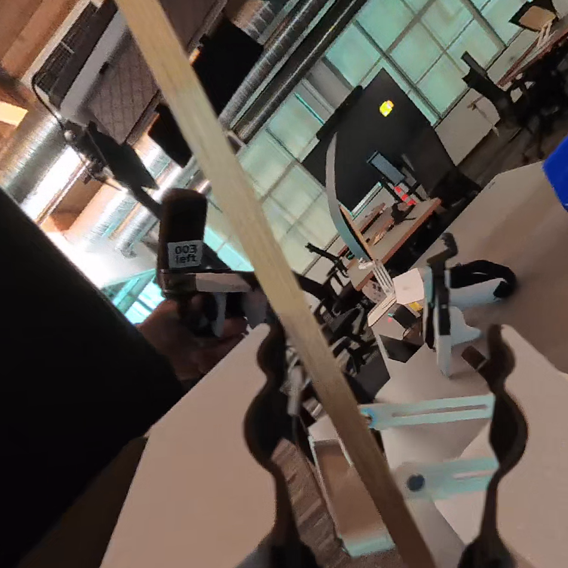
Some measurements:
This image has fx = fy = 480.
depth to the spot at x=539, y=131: 451 centimeters
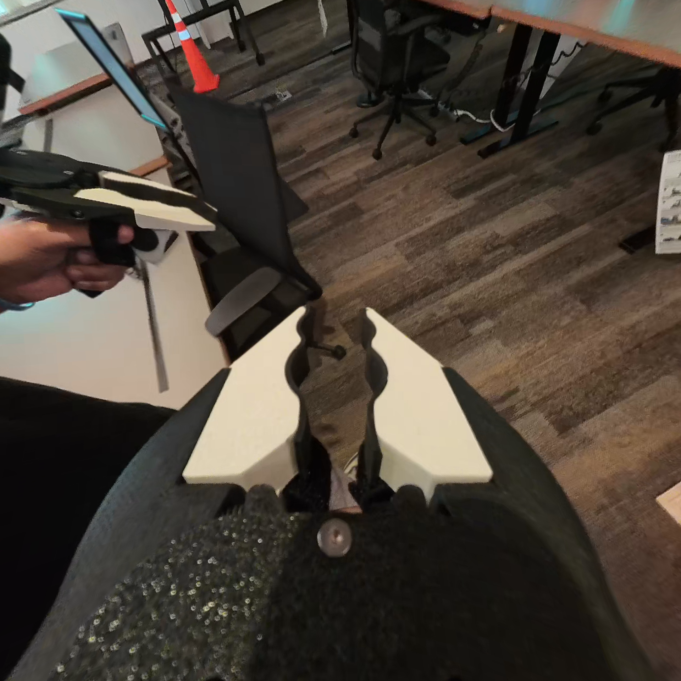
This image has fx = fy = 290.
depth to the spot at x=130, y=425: 31 centimeters
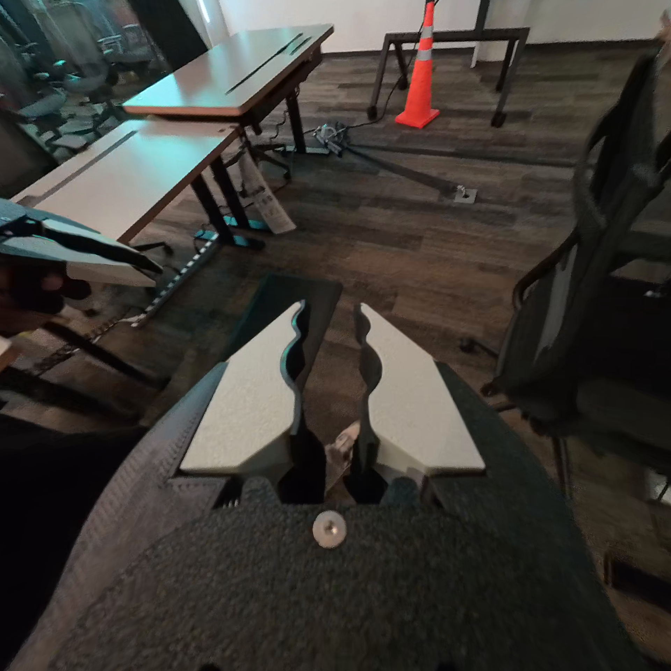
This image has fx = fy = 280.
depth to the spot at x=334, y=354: 141 centimeters
